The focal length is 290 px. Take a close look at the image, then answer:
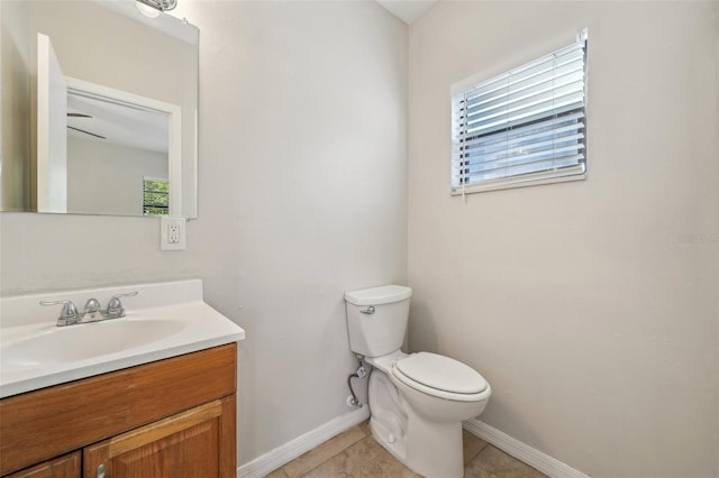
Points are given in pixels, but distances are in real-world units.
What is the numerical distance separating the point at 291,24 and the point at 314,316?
4.78 ft

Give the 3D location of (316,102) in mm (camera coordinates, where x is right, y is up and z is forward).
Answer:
(-225, 710, 1510)

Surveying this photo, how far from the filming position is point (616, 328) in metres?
1.18

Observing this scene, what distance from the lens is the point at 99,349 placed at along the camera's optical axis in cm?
88

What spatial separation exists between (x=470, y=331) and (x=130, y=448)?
152 cm

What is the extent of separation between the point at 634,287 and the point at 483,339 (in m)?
0.70

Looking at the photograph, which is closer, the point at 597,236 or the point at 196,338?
the point at 196,338

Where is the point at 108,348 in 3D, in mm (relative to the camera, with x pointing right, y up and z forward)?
(-775, -338, 896)

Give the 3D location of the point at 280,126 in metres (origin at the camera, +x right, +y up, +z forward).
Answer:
(-0.38, 0.54, 1.38)

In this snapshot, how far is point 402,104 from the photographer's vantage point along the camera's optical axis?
1949 millimetres

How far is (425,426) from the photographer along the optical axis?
1.34 metres

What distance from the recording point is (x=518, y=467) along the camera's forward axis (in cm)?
139

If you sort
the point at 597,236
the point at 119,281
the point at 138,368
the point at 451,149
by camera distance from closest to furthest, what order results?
the point at 138,368 → the point at 119,281 → the point at 597,236 → the point at 451,149

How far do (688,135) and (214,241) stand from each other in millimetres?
1809

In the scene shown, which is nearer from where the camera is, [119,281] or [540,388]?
[119,281]

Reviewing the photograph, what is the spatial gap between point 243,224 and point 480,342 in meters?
1.38

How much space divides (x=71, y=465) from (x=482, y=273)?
164 centimetres

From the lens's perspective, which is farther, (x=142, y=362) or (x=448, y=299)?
(x=448, y=299)

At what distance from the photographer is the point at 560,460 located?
1.32 meters

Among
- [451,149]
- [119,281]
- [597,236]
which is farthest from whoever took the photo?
[451,149]

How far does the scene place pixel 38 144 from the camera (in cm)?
93

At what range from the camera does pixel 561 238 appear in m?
1.32

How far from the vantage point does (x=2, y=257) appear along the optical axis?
2.80 feet
